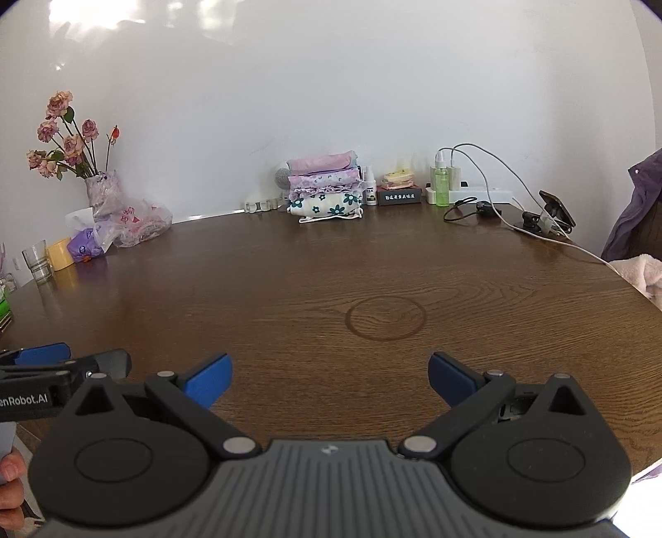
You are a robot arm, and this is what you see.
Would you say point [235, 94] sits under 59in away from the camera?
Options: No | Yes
Yes

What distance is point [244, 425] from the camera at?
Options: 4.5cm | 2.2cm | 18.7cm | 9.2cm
18.7cm

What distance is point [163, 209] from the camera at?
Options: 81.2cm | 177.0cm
81.2cm

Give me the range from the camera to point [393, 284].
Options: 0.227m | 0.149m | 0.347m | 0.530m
0.347m

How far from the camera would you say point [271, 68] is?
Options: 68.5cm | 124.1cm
68.5cm

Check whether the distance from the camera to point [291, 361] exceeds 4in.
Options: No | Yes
Yes

